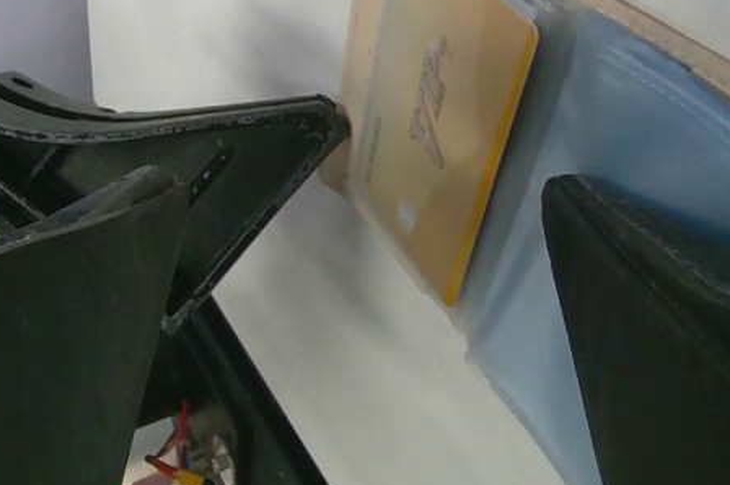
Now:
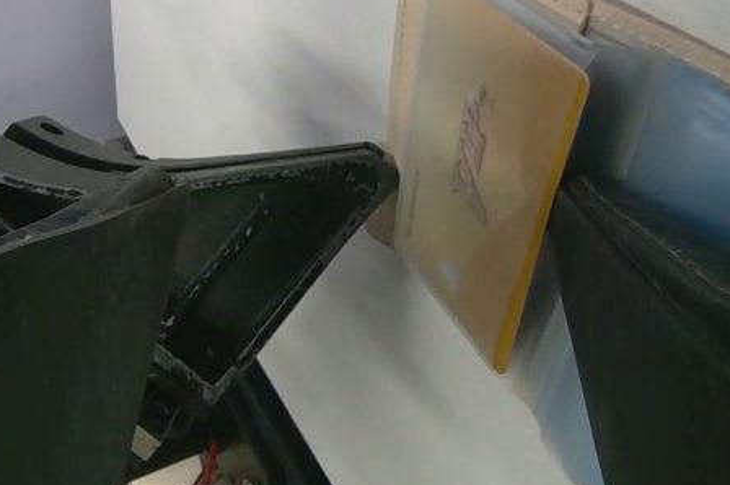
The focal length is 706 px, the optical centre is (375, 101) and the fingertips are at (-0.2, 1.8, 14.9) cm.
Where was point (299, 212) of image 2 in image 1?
[254, 157]
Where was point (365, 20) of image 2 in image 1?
out of view
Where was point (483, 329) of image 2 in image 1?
[434, 267]
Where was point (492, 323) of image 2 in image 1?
[445, 261]
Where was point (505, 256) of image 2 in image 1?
[459, 197]
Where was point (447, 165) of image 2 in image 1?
[406, 113]
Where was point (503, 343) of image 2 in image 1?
[454, 281]
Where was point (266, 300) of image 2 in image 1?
[222, 239]
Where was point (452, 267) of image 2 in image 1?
[409, 209]
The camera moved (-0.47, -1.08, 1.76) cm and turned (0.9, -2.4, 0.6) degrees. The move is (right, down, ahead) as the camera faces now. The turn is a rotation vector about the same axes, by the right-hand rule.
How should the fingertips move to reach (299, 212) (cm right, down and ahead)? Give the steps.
In image 1: (254, 157)
Lens distortion: small
Corrected for the turn = (254, 157) rotated by (-0.9, 2.4, -0.6) degrees = (285, 169)
Disparity in y = 169 − 212 = -43 px
Pixels from centre = 169 − 101 = 68 px
Depth = (focal length × move down − pixels from centre × move ahead) ÷ disparity = (706 × (-1.08) − 68 × 1.76) ÷ (-43) = (-762.48 − 119.68) ÷ (-43) = -882.16 ÷ (-43) = 20.5 cm
Right of the camera = (x − centre x) × depth ÷ focal length = (299 − 375) × 20.5 ÷ 706 = -2.2 cm
Down from the camera = (y − centre y) × depth ÷ focal length = (212 − 101) × 20.5 ÷ 706 = 3.2 cm
From the fingertips = (right, down, depth) − fingertips = (-2.2, 3.2, 20.5) − (-0.2, 1.8, 14.9) = (-2.0, 1.4, 5.6) cm
Between the fingers? no
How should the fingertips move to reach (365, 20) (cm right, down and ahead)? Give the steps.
In image 1: out of view, so can't triangulate
Depth by eye ≈ 22.0 cm
Right of the camera = (x − centre x) × depth ÷ focal length = (365 − 375) × 22.0 ÷ 706 = -0.3 cm
Down from the camera = (y − centre y) × depth ÷ focal length = (20 − 101) × 22.0 ÷ 706 = -2.5 cm
From the fingertips = (right, down, depth) − fingertips = (-0.3, -2.5, 22.0) − (-0.2, 1.8, 14.9) = (-0.1, -4.3, 7.1) cm
Between the fingers? no
